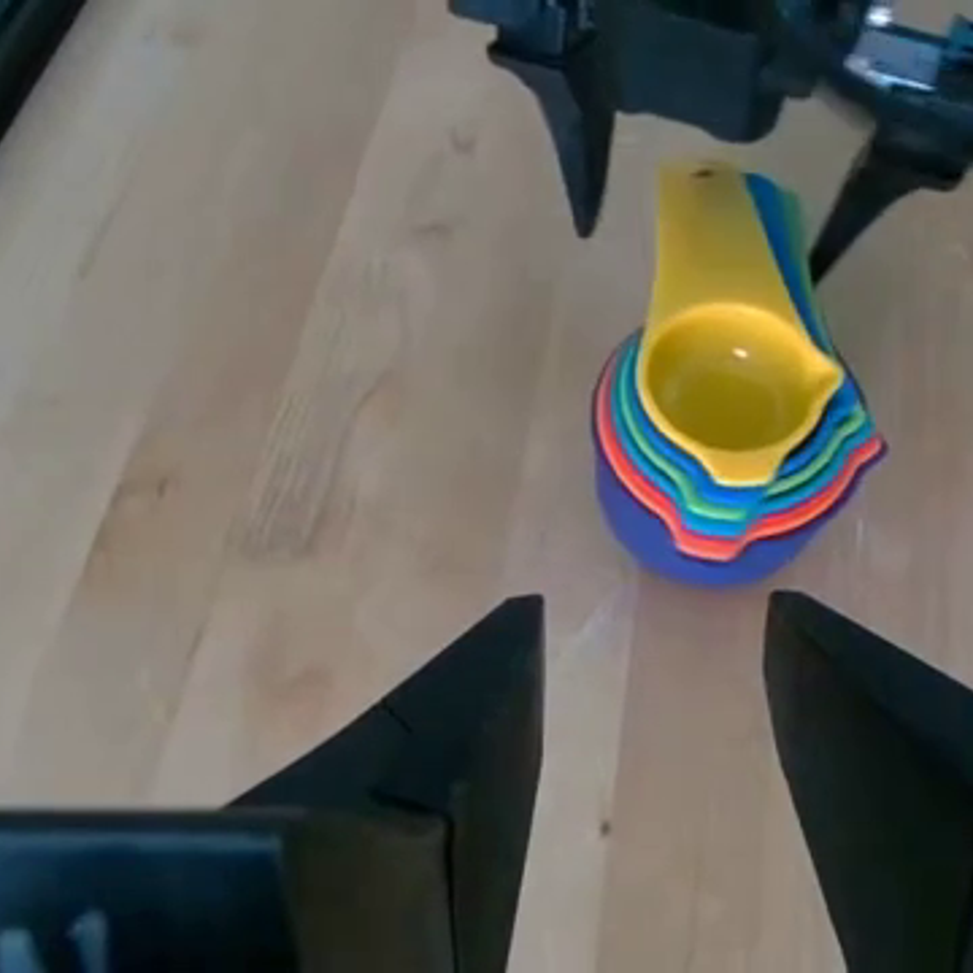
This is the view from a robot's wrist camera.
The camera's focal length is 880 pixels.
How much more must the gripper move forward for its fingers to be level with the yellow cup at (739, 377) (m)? 0.159 metres
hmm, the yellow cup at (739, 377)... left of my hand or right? right
